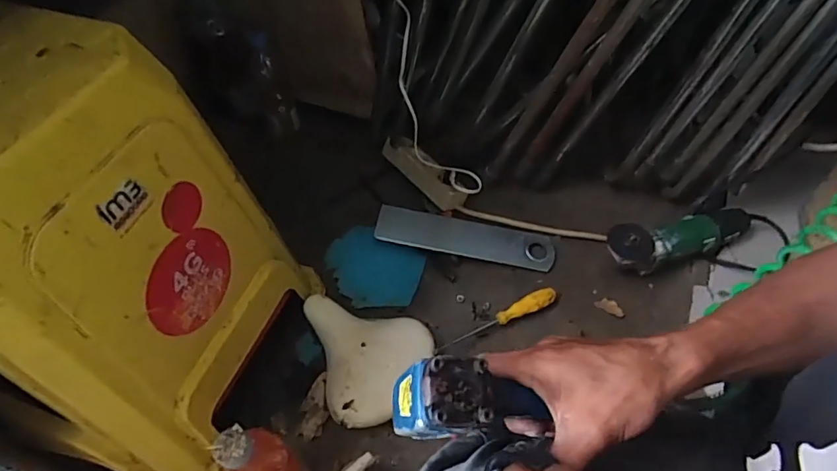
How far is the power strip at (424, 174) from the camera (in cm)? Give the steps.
Edge pixels: (387, 138), (460, 206)
Actual size ≈ 18.7 cm
Size in pixels = sqrt((460 - 387)^2 + (206 - 138)^2) = 100 px
Focal length ≈ 500 px
Distance = focal length * actual size / size in pixels = 500 * 18.7 / 100 = 93.5 cm
